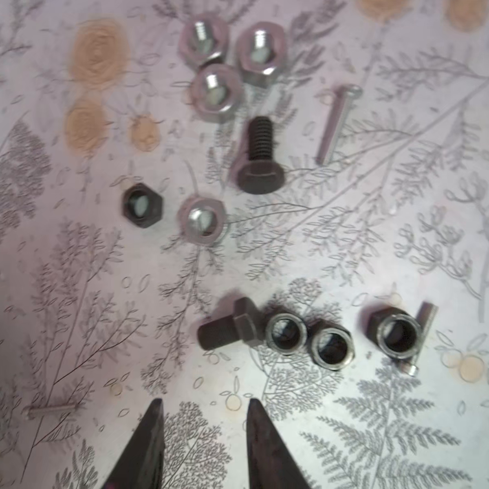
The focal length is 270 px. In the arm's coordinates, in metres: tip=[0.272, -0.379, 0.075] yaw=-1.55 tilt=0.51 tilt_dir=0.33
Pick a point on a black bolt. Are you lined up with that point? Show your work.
Black bolt: at (230, 330)
Spot straight below the gripper: (228, 349)
Gap right in the picture: about 0.002 m
Gap up in the picture: about 0.013 m
Picture right, in the arm's axes = (cos(yaw), sin(yaw)) = (cos(-1.55), sin(-1.55)) = (0.021, -1.000)
Picture up, in the arm's axes = (-sin(yaw), cos(yaw)) = (1.000, 0.021)
Move = gap right * picture right + gap up * picture up = 0.002 * (0.021, -1.000) + 0.013 * (1.000, 0.021) = (0.013, -0.002) m
New position = tip + move = (0.272, -0.379) + (0.013, -0.002) = (0.285, -0.381) m
Length of the move = sqrt(0.013^2 + (-0.002)^2) = 0.013 m
Lined up (within 0.02 m)? 0.013 < 0.02, so yes
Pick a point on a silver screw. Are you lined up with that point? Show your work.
Silver screw: at (335, 124)
Spot straight below the gripper: (228, 349)
Gap right in the picture: about 0.056 m
Gap up in the picture: about 0.113 m
Picture right, in the arm's axes = (cos(yaw), sin(yaw)) = (cos(-1.55), sin(-1.55)) = (0.021, -1.000)
Picture up, in the arm's axes = (-sin(yaw), cos(yaw)) = (1.000, 0.021)
Move = gap right * picture right + gap up * picture up = 0.056 * (0.021, -1.000) + 0.113 * (1.000, 0.021) = (0.114, -0.054) m
New position = tip + move = (0.272, -0.379) + (0.114, -0.054) = (0.386, -0.433) m
Length of the move = sqrt(0.114^2 + (-0.054)^2) = 0.126 m
Lined up (within 0.02 m)? 0.126 >= 0.02, so no
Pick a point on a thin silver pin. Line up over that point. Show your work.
Thin silver pin: at (49, 410)
Spot straight below the gripper: (228, 349)
Gap right in the picture: about -0.112 m
Gap up in the picture: about -0.041 m
Picture right, in the arm's axes = (cos(yaw), sin(yaw)) = (cos(-1.55), sin(-1.55)) = (0.021, -1.000)
Picture up, in the arm's axes = (-sin(yaw), cos(yaw)) = (1.000, 0.021)
Move = gap right * picture right + gap up * picture up = -0.112 * (0.021, -1.000) + (-0.041) * (1.000, 0.021) = (-0.043, 0.111) m
New position = tip + move = (0.272, -0.379) + (-0.043, 0.111) = (0.229, -0.268) m
Length of the move = sqrt((-0.043)^2 + 0.111^2) = 0.119 m
Already lined up (within 0.02 m)? 0.119 >= 0.02, so no
